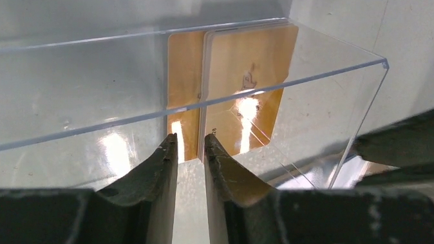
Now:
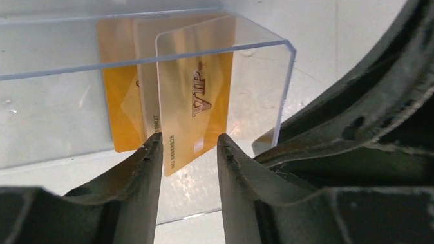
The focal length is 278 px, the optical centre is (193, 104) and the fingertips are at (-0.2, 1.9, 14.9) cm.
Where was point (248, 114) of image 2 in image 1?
[288, 120]
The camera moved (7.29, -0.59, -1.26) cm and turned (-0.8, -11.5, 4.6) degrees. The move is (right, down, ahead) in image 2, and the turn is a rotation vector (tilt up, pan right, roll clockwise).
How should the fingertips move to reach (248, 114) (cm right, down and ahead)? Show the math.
Match in image 1: (288, 120)
Lens distortion: small
Without the rotation = (288, 120) rotated by (0.8, 11.5, -4.6) degrees = (357, 107)
Parallax in x = 357 - 248 = 109 px
Pixels from centre = 357 - 193 = 164 px
Depth = (focal length * move right - pixels from centre * move ahead) / parallax = (278 * 7.29 - 164 * (-1.26)) / 109 = (2026.62 - (-206.64)) / 109 = 2233.26 / 109 = 20.5 cm
Right of the camera = (x - centre x) * depth / focal length = (248 - 193) * 20.5 / 278 = 4.1 cm
Down from the camera = (y - centre y) * depth / focal length = (114 - 104) * 20.5 / 278 = 0.7 cm
From the fingertips = (right, down, depth) - fingertips = (4.1, 0.7, 20.5) - (-0.2, 1.9, 14.9) = (4.3, -1.2, 5.6) cm
Is that point where the fingertips would close? no
